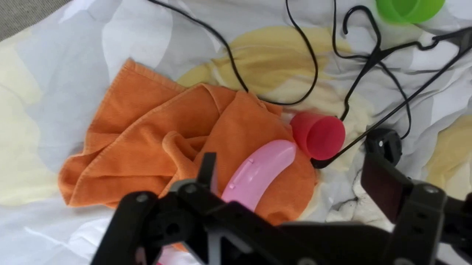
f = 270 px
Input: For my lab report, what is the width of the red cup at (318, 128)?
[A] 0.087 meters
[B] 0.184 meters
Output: [A]
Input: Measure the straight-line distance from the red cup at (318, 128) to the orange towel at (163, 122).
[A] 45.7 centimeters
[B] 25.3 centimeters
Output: [B]
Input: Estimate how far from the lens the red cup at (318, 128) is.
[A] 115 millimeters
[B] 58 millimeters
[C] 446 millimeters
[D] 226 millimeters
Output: [C]
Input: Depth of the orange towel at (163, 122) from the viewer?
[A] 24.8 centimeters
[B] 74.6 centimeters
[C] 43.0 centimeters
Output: [C]
